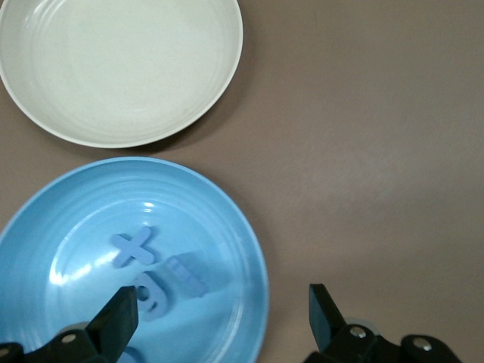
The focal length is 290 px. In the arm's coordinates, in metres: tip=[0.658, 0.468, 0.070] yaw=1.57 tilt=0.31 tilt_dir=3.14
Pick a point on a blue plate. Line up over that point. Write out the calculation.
Blue plate: pixel (141, 222)
Going straight down, the gripper lands at: (229, 275)
Offset right in the picture: about -0.070 m
Offset up in the picture: about 0.042 m
Picture right, in the arm's axes = (cos(yaw), sin(yaw)) = (cos(1.57), sin(1.57)) = (0.001, 1.000)
Picture up, in the arm's axes = (-sin(yaw), cos(yaw)) = (-1.000, 0.001)
Move = offset right * picture right + offset up * picture up = -0.070 * (0.001, 1.000) + 0.042 * (-1.000, 0.001) = (-0.042, -0.070) m
Target = tip + move = (0.658, 0.468) + (-0.042, -0.070) = (0.616, 0.398) m
Length of the move = sqrt((-0.042)^2 + (-0.070)^2) = 0.082 m
Lined up before moving (within 0.02 m)? 0.082 >= 0.02, so no
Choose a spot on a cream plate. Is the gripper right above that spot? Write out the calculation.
Cream plate: pixel (108, 73)
Going straight down, the gripper lands at: (229, 275)
Offset right in the picture: about -0.105 m
Offset up in the picture: about 0.172 m
Picture right, in the arm's axes = (cos(yaw), sin(yaw)) = (cos(1.57), sin(1.57)) = (0.001, 1.000)
Picture up, in the arm's axes = (-sin(yaw), cos(yaw)) = (-1.000, 0.001)
Move = offset right * picture right + offset up * picture up = -0.105 * (0.001, 1.000) + 0.172 * (-1.000, 0.001) = (-0.172, -0.105) m
Target = tip + move = (0.658, 0.468) + (-0.172, -0.105) = (0.486, 0.363) m
Length of the move = sqrt((-0.172)^2 + (-0.105)^2) = 0.202 m
Lined up (within 0.02 m)? 0.202 >= 0.02, so no
